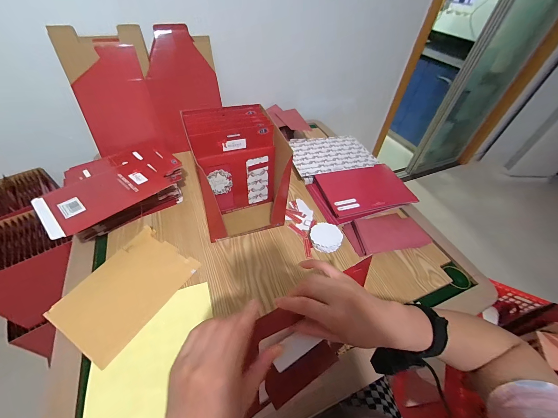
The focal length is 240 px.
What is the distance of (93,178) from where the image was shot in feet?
1.97

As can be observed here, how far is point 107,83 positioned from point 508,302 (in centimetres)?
132.5

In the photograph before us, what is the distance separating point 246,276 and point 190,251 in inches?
5.85

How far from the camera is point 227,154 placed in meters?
0.55

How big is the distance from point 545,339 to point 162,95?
3.916ft

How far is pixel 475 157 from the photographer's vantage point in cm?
201.6

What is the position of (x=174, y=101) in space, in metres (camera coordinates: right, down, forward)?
(-0.342, -0.350, 0.774)

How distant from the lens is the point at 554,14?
127.0cm

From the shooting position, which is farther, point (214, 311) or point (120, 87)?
point (120, 87)

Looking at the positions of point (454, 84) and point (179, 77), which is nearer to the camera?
point (179, 77)

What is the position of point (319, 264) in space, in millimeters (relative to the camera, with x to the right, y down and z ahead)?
(51, 70, 301)

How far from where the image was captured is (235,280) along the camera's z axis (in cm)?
52.1

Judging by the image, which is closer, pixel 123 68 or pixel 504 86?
pixel 123 68

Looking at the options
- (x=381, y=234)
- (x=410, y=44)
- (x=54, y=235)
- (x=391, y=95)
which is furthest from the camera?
(x=391, y=95)

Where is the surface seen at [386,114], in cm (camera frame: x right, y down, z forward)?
(57.9, -51.2, 128.0)

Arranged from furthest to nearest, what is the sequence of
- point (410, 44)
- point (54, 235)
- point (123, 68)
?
point (410, 44)
point (123, 68)
point (54, 235)

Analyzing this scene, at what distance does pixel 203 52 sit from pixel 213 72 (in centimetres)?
5.8

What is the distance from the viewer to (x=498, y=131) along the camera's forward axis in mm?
1833

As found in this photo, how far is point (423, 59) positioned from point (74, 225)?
2.47 meters

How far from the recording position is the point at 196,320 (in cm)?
45.7

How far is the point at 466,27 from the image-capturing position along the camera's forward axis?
185.9 centimetres

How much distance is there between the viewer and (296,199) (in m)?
0.71

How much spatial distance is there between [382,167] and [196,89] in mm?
658
